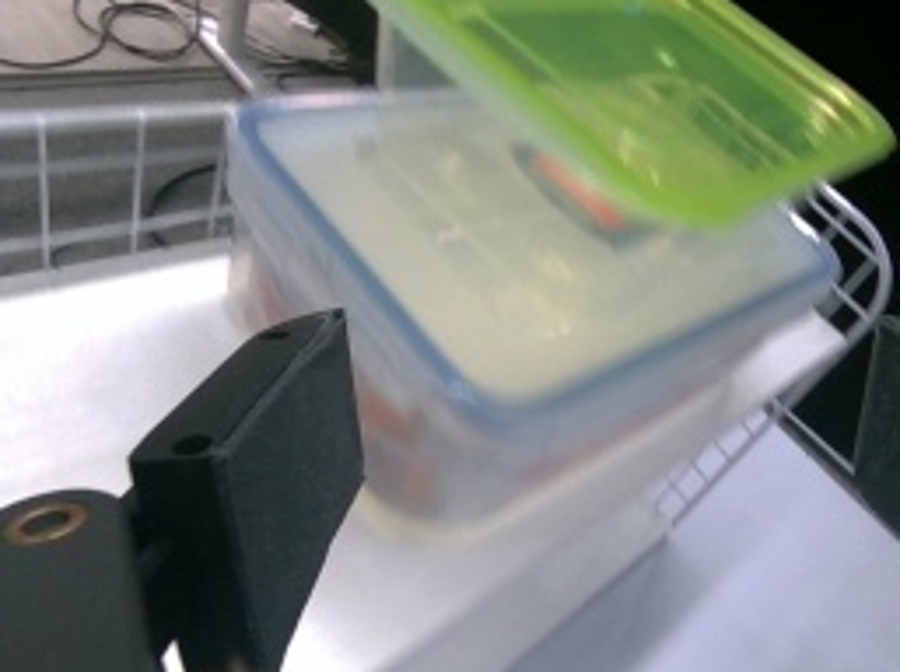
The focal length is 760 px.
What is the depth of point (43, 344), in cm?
21.6
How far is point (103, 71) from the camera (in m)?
1.640
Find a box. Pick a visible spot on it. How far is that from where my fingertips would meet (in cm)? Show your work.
Where the fingertips would meet: pixel (594, 349), depth ≈ 10.8 cm
Box: pixel (551, 320), depth ≈ 19.8 cm
Forward = object depth − fingertip depth = 19.8 − 10.8 = 9.0 cm
Right of the fingertips ≈ -0.7 cm
Down from the fingertips ≈ -1.1 cm
Distance = √(forward² + right² + down²) = √(9.0² + (-0.7)² + (-1.1)²) = 9.1 cm
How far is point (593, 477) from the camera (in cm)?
25.9
